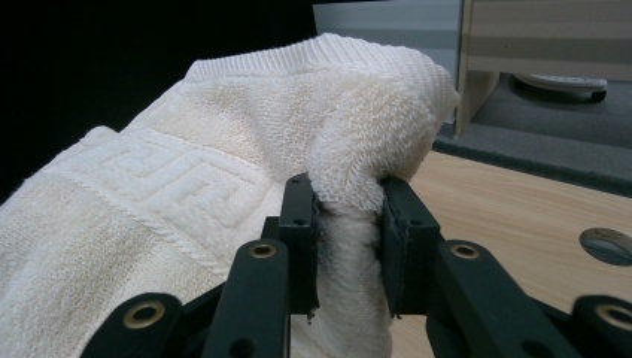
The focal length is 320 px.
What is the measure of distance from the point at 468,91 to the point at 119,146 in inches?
58.98

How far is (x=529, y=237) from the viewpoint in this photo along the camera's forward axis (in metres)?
0.35

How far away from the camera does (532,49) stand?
3.639ft

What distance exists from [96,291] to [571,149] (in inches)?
61.64

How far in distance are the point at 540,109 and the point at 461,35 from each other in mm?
607

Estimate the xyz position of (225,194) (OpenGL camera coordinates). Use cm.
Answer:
(-3.3, -0.6, -12.1)

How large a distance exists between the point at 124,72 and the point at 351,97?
98.6cm

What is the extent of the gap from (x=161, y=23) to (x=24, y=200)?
97.6 cm

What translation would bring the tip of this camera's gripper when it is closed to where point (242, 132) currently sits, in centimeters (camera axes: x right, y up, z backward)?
(-4.3, 3.1, -3.9)

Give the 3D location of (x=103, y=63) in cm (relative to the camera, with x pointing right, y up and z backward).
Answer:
(-55.2, 30.5, -83.9)

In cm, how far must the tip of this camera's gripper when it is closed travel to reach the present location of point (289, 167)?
2.4

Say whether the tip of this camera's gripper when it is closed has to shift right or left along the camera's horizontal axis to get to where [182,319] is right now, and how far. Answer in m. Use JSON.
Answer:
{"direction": "left", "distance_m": 0.033}

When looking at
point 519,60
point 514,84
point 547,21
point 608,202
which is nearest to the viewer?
point 608,202

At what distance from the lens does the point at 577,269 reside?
1.032 ft

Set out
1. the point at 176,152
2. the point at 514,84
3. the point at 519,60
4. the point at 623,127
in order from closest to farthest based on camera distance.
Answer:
the point at 176,152
the point at 519,60
the point at 623,127
the point at 514,84

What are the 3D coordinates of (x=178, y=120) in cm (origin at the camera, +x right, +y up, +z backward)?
(-7.2, 3.2, -17.0)

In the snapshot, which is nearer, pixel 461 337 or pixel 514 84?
pixel 461 337

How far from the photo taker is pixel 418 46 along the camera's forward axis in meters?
1.31

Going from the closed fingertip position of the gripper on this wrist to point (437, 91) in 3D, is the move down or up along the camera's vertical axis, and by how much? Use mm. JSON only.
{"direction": "up", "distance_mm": 36}

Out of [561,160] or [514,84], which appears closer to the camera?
[561,160]

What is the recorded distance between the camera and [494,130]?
1431mm

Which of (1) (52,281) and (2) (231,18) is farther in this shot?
(2) (231,18)

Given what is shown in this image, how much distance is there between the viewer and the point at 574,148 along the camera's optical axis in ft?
4.07

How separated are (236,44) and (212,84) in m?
1.07

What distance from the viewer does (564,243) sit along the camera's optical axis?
0.34m

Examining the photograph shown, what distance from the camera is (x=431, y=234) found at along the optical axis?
7.4 cm

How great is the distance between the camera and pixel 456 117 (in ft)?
4.65
